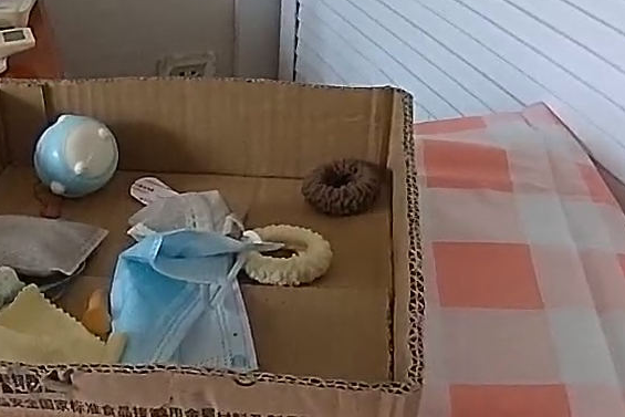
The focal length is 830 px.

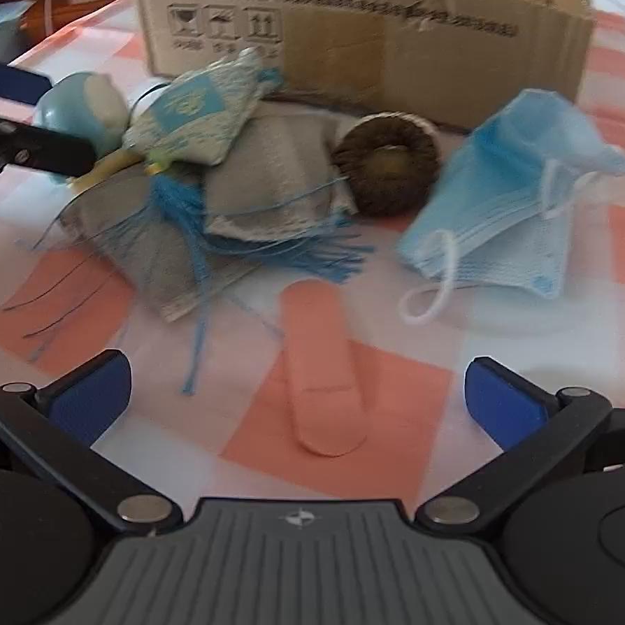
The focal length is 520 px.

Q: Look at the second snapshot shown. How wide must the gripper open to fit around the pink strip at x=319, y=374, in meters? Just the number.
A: 0.02
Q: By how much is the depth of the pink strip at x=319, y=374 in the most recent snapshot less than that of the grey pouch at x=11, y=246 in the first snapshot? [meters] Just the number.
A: 0.22
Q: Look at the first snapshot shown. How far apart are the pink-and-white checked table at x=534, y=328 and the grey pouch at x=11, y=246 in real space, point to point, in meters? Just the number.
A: 0.26
